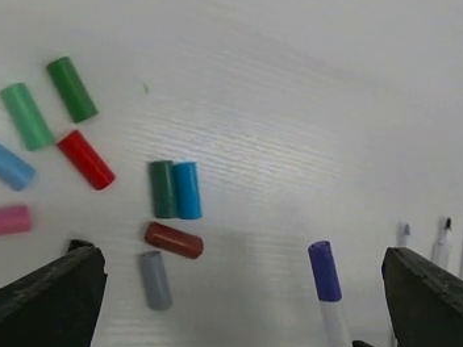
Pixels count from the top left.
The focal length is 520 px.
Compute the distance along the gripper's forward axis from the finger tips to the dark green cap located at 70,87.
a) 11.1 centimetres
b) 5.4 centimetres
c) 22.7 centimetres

a) 11.1 centimetres

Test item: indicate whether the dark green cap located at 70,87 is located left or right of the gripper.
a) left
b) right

a) left

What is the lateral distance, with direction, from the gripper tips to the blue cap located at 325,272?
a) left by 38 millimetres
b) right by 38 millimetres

b) right by 38 millimetres

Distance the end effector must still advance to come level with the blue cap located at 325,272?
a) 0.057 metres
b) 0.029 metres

a) 0.057 metres

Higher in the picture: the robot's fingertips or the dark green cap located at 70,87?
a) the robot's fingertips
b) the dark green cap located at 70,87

b) the dark green cap located at 70,87

